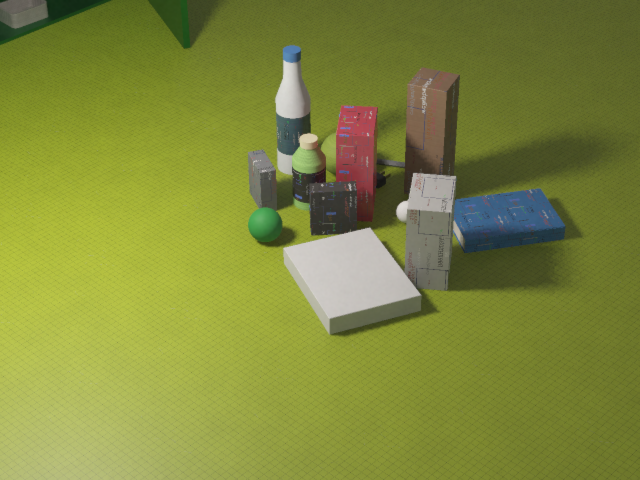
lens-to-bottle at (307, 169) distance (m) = 2.17
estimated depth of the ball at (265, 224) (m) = 2.10
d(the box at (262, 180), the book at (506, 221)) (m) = 0.41
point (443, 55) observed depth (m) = 2.68
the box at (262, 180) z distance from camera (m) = 2.17
